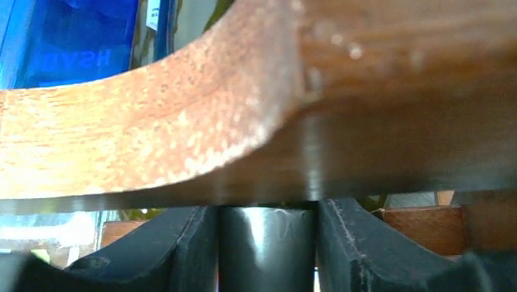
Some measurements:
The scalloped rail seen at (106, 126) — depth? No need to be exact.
Along the camera's viewing axis, the scalloped rail seen at (106, 126) is 3 in out.

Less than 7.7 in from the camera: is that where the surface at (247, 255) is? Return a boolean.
True

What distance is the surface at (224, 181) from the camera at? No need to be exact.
The z-distance from the camera to the surface at (224, 181) is 3 in.

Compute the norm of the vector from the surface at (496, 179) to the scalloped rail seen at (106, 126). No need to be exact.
A straight line from the surface at (496, 179) to the scalloped rail seen at (106, 126) would be 3 in long.

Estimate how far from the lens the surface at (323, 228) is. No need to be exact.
The image puts the surface at (323, 228) at a depth of 5 in.

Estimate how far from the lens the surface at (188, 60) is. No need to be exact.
Looking through the camera, the surface at (188, 60) is about 3 in away.

